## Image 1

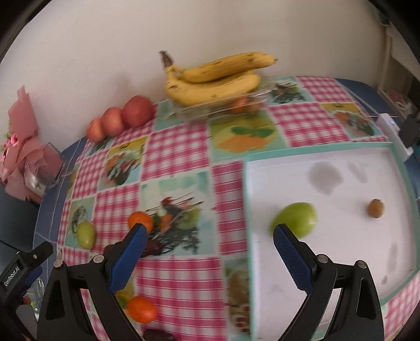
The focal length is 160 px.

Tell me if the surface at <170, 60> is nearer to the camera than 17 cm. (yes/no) no
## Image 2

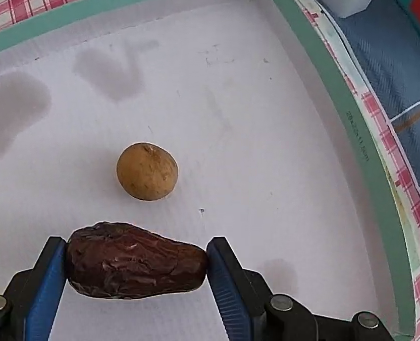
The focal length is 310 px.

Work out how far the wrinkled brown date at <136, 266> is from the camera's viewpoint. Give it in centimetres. approximately 10.5 cm
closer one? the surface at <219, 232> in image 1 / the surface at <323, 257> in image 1 the surface at <323, 257> in image 1
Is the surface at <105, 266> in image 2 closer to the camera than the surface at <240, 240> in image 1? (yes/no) yes
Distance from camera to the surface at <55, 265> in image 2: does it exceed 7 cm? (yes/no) yes
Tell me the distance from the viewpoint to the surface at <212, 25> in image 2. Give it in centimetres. approximately 17.2 cm
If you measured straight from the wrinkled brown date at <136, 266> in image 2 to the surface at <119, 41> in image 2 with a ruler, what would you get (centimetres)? approximately 12.5 cm
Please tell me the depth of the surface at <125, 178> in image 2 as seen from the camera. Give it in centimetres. approximately 12.7 cm
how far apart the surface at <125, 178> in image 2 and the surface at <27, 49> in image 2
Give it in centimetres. approximately 9.9 cm
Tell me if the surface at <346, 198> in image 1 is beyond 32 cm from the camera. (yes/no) no
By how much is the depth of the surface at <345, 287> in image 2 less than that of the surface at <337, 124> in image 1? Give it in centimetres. 5.6 cm
